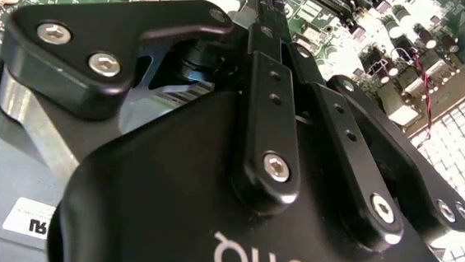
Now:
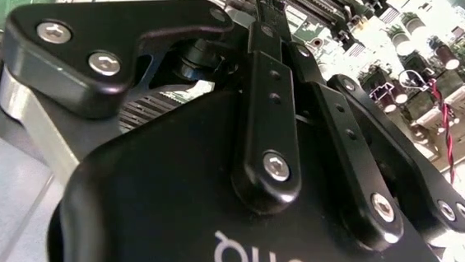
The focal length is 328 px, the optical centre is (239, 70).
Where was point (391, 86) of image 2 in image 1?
[385, 62]
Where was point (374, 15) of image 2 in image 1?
[372, 7]
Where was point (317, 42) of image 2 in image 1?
[328, 28]
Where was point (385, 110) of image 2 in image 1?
[381, 83]
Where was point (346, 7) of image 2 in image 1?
[351, 1]
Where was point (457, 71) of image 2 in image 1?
[435, 50]
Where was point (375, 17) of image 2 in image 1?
[373, 9]
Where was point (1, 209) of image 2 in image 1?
hidden
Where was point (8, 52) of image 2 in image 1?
on the gripper
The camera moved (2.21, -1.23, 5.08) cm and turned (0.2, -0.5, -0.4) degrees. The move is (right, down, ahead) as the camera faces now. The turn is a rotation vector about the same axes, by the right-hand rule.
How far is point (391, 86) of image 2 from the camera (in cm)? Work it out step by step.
In image 1: (385, 62)
Lens distortion: small
With the camera's turn undone = (385, 62) rotated by (-0.2, 0.5, 0.4) degrees = (388, 64)
Disparity in y = 64 - 86 = -22 px
Pixels from centre = 64 - 70 = -6 px
Depth = (focal length * move down - pixels from centre * move ahead) / disparity = (328 * (-1.23) - (-6) * 5.08) / (-22) = (-403.44 - (-30.48)) / (-22) = -372.96 / (-22) = 17.0 cm
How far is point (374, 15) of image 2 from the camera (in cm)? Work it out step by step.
In image 1: (372, 7)
Lens distortion: small
With the camera's turn undone = (372, 7) rotated by (-0.2, 0.5, 0.4) degrees = (376, 9)
Disparity in y = 9 - 15 = -6 px, too small to triangulate
Depth: about 14.1 cm
